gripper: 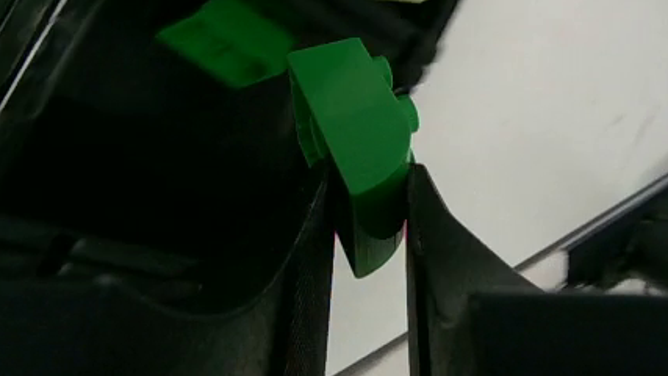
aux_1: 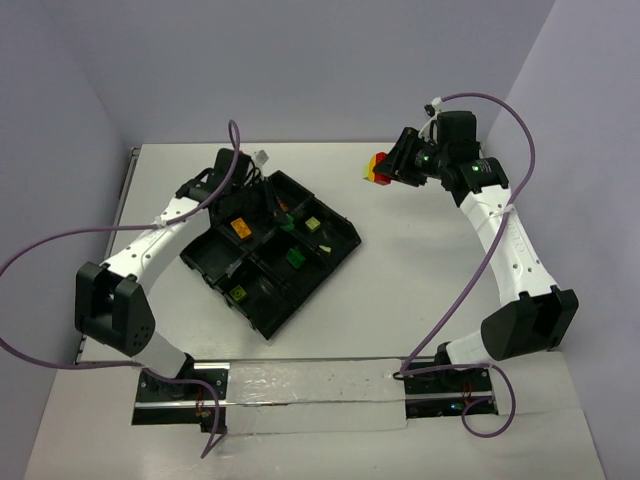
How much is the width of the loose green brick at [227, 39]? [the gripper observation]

0.045 meters

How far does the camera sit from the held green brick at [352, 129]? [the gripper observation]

0.133 meters

